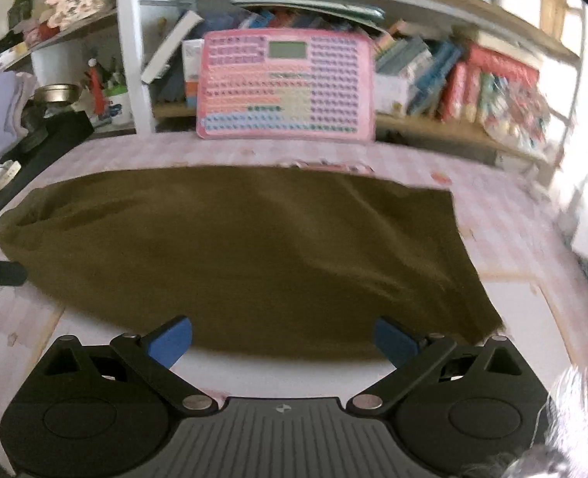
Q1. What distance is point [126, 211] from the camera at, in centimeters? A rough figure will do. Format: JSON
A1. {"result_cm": 26}

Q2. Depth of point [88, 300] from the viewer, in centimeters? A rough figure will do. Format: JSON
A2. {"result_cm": 19}

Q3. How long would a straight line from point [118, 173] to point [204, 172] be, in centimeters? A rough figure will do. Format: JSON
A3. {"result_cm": 12}

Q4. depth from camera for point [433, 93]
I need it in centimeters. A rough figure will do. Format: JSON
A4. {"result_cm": 49}

